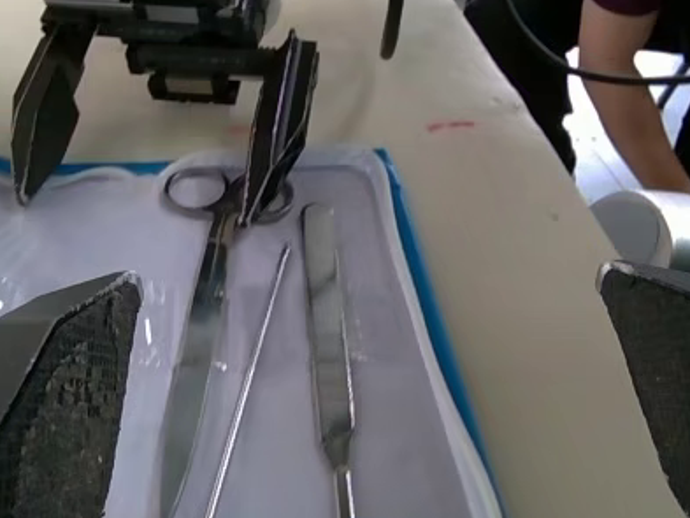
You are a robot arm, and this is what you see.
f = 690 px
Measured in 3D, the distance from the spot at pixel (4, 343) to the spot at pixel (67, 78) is 20 centimetres.
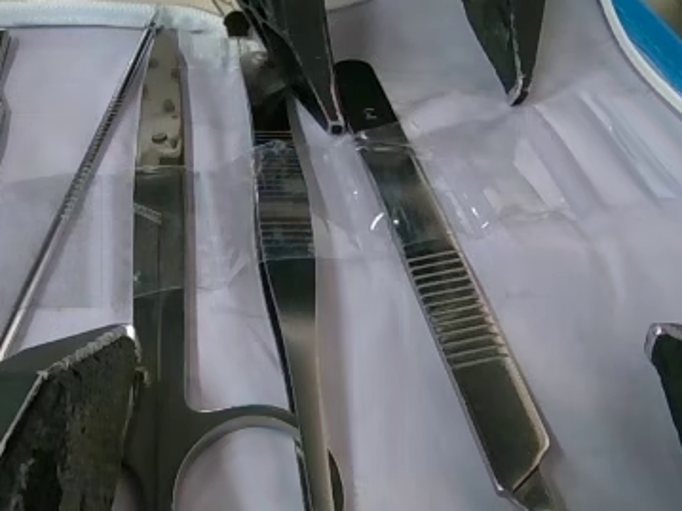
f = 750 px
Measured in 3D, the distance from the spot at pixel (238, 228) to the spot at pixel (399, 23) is 7 centimetres.
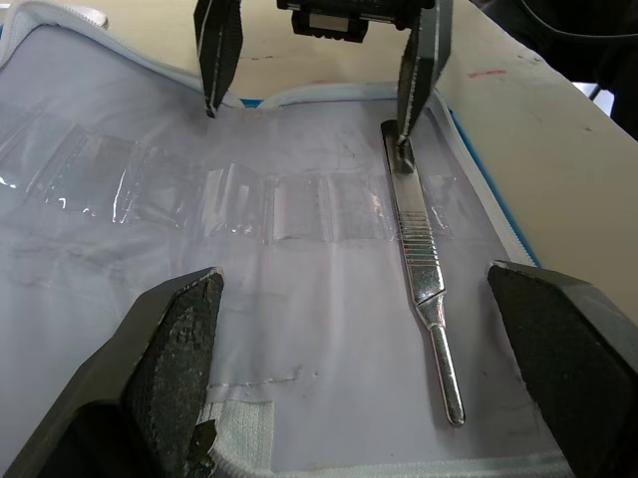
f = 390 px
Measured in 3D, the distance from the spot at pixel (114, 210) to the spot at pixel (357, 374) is 9 centimetres.
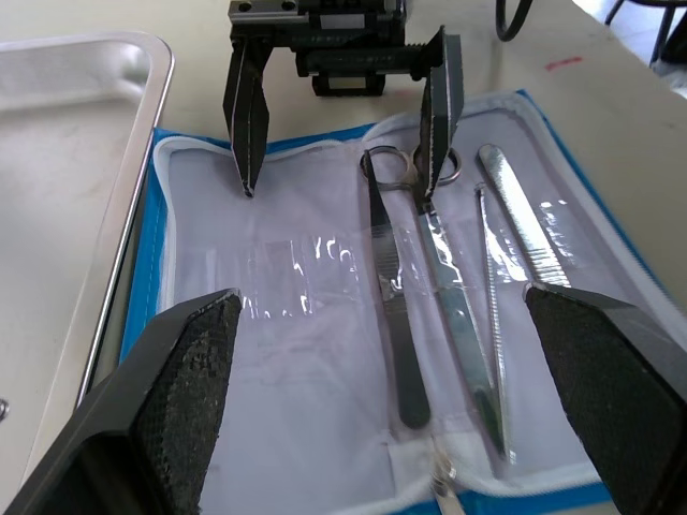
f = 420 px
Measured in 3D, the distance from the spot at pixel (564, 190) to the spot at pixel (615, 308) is 10 centimetres.
